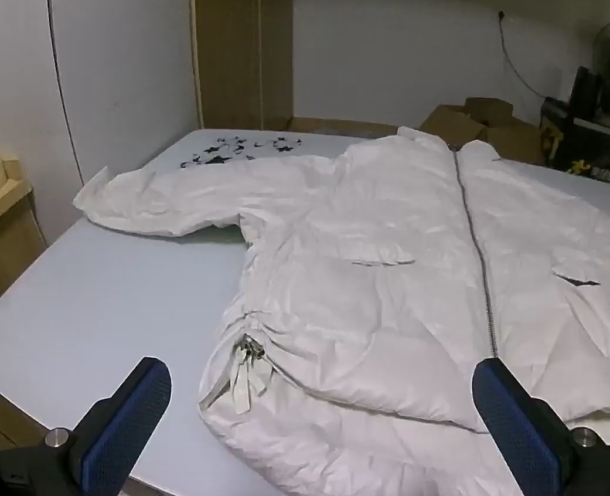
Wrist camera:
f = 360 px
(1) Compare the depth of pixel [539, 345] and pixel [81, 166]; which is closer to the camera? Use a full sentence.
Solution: Weighing pixel [539, 345] against pixel [81, 166] for camera distance, the nearer is pixel [539, 345].
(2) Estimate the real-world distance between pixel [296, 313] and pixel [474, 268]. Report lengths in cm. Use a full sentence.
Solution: The straight-line distance between pixel [296, 313] and pixel [474, 268] is 22.9 cm.
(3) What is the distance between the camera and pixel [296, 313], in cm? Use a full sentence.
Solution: Pixel [296, 313] has a depth from the camera of 33.9 cm.
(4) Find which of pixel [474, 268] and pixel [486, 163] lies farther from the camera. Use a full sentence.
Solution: Between pixel [474, 268] and pixel [486, 163], the object deeper in the scene is pixel [486, 163].
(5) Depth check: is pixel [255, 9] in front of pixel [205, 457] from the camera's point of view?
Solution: No.
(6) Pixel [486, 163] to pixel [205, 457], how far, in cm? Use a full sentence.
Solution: The 3D distance between pixel [486, 163] and pixel [205, 457] comes to 69.0 cm.
